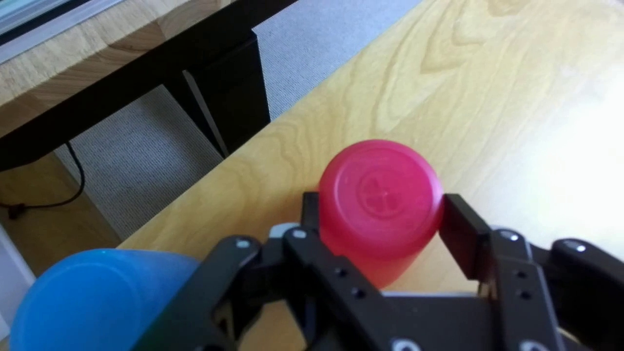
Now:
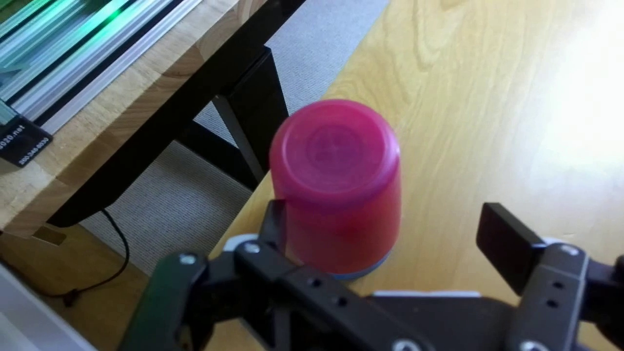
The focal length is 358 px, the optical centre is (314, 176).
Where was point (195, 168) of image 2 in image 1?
[175, 116]
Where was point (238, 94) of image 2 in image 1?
[208, 75]
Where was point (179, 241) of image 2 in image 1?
[138, 185]
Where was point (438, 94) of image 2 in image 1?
hidden
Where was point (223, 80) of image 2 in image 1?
[189, 60]
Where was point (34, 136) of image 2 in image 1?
out of view
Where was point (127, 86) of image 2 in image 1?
[67, 48]
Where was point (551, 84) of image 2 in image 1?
[497, 195]
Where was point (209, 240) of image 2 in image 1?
[169, 193]
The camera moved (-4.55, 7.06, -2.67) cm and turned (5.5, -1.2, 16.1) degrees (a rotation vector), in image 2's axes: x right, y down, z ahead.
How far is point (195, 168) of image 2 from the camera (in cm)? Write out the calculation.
Match in image 1: (175, 116)
Lens distortion: small
Without the rotation = (175, 116) rotated by (-5.5, 1.2, -16.1) degrees = (178, 190)
Disparity in y = 190 - 168 = 22 px
Pixels from centre = 190 - 176 = 14 px
Depth = (focal length · move down - pixels from centre · move ahead) / disparity = (358 · 7.06 - 14 · (-2.67)) / 22 = (2527.48 - (-37.38)) / 22 = 2564.86 / 22 = 116.6 cm
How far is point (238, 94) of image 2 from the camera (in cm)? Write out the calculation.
Match in image 1: (208, 75)
Lens distortion: small
Without the rotation = (208, 75) rotated by (-5.5, 1.2, -16.1) degrees = (199, 143)
Disparity in y = 143 - 94 = 49 px
Pixels from centre = 143 - 176 = -33 px
Depth = (focal length · move down - pixels from centre · move ahead) / disparity = (358 · 7.06 - (-33) · (-2.67)) / 49 = (2527.48 - 88.11) / 49 = 2439.37 / 49 = 49.8 cm
